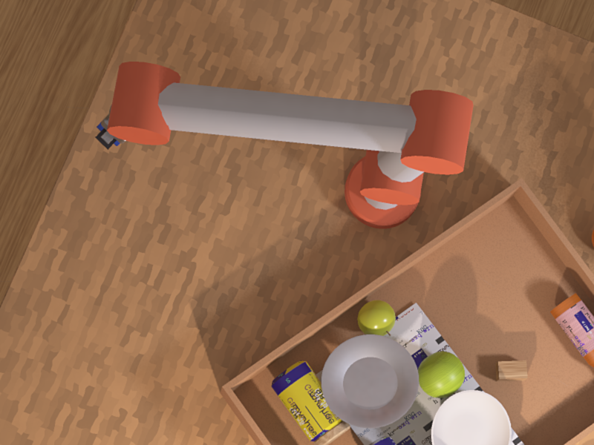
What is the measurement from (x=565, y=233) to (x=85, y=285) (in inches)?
31.41

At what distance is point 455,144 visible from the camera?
3.534 m

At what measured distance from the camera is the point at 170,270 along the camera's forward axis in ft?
12.932

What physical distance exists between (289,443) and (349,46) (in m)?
0.679

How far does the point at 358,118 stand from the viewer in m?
3.560

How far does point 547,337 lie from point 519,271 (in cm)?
11.9

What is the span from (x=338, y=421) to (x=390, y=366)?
12.5 centimetres

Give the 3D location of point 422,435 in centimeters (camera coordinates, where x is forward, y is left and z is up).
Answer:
(389.5, -20.2, -34.5)

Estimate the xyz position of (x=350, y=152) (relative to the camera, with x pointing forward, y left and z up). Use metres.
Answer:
(4.006, -0.089, 0.117)

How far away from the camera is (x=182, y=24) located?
403.2 centimetres

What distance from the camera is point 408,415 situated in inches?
153.63

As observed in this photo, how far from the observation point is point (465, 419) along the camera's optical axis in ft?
12.740

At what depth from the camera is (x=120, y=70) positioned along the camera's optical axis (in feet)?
11.919

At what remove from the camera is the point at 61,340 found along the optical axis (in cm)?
390.4
